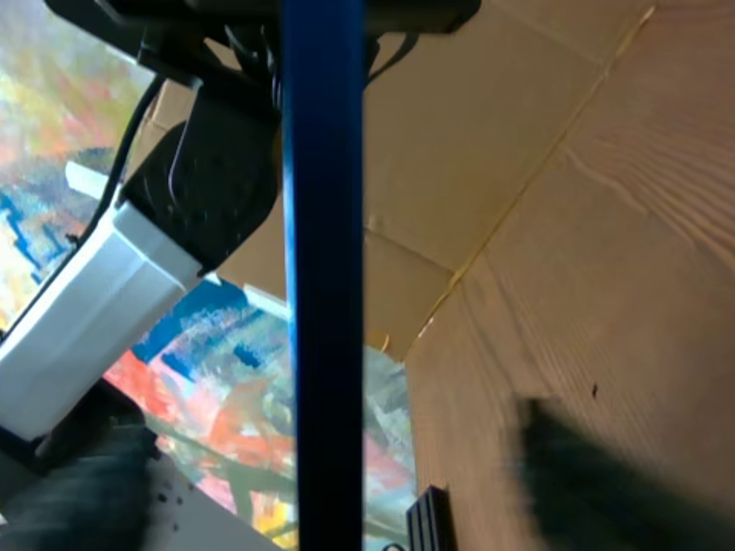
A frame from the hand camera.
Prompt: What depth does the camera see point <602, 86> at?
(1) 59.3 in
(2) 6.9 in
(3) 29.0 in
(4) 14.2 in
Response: 3

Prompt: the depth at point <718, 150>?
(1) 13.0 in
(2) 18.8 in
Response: 2

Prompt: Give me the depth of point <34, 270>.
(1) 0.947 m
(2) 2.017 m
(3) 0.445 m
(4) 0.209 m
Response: 1

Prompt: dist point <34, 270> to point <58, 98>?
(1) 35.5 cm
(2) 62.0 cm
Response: 1

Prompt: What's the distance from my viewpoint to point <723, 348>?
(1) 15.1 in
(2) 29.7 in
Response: 1

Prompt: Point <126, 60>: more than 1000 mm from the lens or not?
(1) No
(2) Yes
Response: 1

